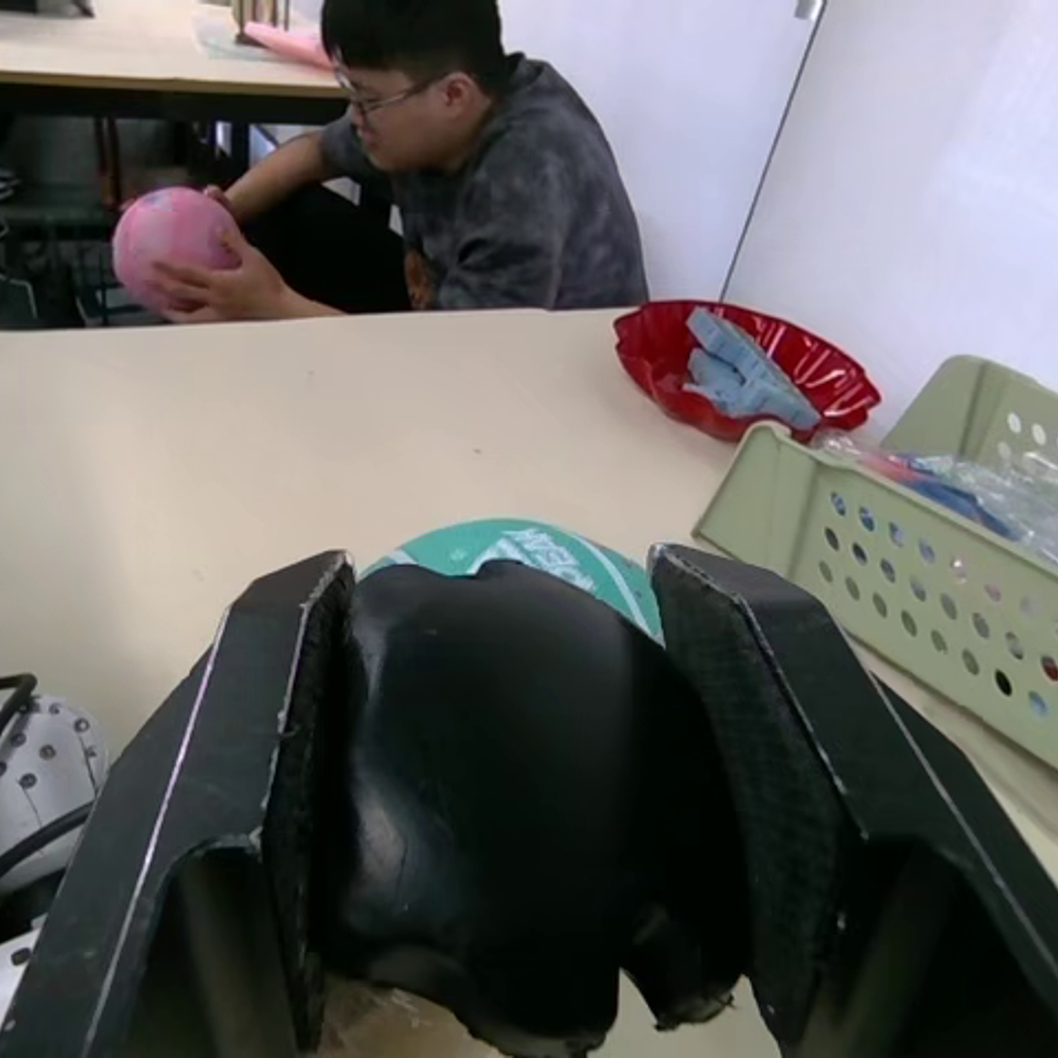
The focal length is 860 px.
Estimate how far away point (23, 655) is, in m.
0.46
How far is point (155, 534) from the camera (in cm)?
54.7
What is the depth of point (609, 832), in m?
0.07
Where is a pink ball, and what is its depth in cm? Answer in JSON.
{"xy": [177, 225], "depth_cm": 112.0}
